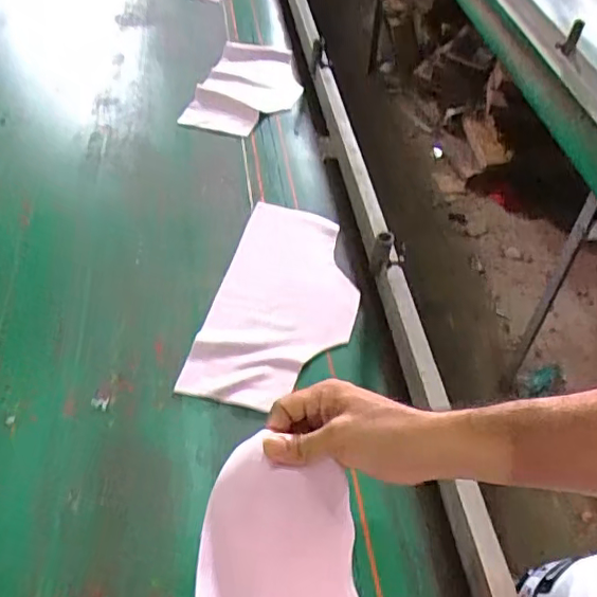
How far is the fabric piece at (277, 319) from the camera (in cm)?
72.8
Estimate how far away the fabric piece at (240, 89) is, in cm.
104.7
